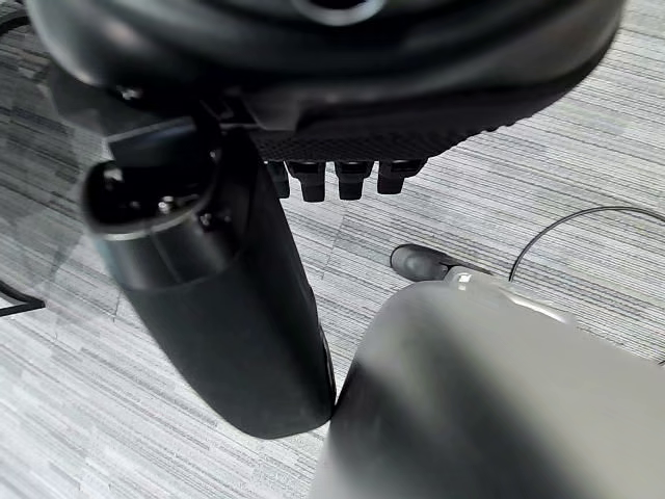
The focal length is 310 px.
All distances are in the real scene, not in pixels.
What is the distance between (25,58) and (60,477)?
1.166 meters

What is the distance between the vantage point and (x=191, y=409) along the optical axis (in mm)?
760

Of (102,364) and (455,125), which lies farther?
(102,364)

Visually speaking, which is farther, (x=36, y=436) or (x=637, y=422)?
(x=36, y=436)

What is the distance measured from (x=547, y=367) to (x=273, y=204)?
10.4 cm

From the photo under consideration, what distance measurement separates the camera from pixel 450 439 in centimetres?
7.7

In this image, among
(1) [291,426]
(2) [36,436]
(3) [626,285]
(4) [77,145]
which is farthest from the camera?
(2) [36,436]

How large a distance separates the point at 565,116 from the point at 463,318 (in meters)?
0.581

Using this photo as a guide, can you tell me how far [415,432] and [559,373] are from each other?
0.197 ft

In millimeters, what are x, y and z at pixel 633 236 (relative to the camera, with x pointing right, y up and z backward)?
(496, 38, -511)

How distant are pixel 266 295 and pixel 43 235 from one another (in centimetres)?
107.4

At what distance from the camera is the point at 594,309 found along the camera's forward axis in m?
0.534

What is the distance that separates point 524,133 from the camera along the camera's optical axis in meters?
0.533

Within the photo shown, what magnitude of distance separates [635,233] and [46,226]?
1282 mm

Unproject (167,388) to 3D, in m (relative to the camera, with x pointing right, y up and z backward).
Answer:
(-0.401, -0.315, -0.770)

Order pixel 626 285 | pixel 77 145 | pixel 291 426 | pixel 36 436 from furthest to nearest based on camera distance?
1. pixel 36 436
2. pixel 77 145
3. pixel 626 285
4. pixel 291 426

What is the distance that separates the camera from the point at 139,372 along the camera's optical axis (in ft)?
2.581

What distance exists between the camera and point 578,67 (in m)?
0.064

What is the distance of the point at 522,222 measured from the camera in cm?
55.0

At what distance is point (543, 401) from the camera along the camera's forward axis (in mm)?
88

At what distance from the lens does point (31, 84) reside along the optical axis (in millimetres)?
780

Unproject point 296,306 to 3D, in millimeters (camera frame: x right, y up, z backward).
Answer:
(-7, -10, -65)
